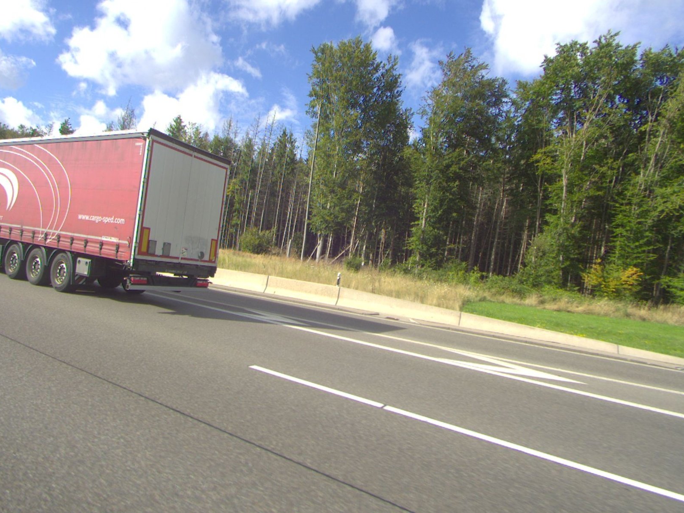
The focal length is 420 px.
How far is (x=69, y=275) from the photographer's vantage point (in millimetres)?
10611

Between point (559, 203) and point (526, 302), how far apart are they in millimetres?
17450

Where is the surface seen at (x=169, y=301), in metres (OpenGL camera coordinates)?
(-4.98, -1.23, -11.87)

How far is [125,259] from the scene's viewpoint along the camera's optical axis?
9.16m

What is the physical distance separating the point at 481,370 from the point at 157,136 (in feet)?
26.5

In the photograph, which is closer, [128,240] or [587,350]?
[128,240]

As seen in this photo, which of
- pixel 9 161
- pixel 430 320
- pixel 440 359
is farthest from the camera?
pixel 430 320

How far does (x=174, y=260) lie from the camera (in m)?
8.96

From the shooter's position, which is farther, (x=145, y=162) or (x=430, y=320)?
(x=430, y=320)

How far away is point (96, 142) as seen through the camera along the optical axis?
33.2 feet

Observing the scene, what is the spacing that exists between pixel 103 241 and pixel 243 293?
8811 millimetres

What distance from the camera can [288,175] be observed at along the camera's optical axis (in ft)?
240

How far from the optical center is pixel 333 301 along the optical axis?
1737cm

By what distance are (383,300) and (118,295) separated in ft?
31.1

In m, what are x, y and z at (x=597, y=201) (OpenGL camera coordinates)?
(24.25, 4.97, -41.57)

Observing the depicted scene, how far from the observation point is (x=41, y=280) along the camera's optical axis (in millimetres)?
11296

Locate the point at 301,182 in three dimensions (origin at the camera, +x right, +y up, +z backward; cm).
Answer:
(-700, 1200, -7148)

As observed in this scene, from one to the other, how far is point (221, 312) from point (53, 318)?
4234 mm

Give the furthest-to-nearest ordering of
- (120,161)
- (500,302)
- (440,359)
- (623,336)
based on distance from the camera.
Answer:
(500,302), (623,336), (120,161), (440,359)

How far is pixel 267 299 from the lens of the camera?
16.6 metres

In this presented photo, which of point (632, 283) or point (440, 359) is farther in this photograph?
point (632, 283)

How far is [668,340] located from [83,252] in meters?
21.2

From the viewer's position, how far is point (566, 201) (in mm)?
39396
